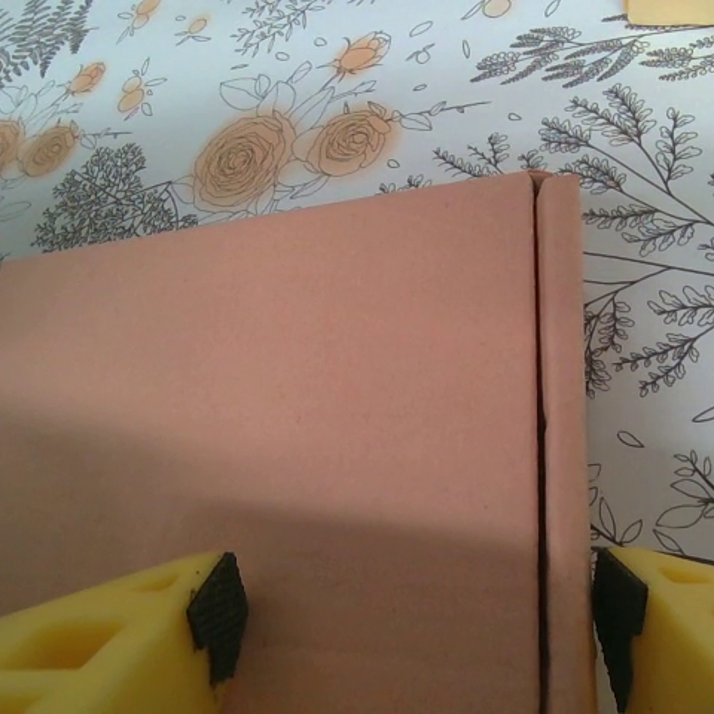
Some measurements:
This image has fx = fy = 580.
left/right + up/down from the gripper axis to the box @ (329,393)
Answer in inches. left 0.6 inches / up 0.9 inches
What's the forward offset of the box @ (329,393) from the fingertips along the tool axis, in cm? 2.1 centimeters
